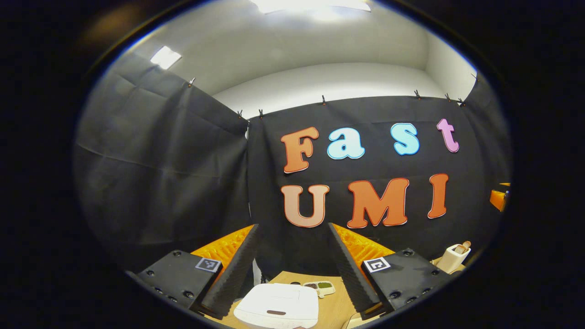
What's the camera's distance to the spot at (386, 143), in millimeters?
720 millimeters
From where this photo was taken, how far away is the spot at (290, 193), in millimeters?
973 millimeters
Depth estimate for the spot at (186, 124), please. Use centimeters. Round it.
64 centimeters
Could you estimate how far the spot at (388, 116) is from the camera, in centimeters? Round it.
75 centimeters
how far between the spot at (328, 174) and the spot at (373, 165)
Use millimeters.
276 millimeters
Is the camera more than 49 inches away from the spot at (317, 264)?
nope
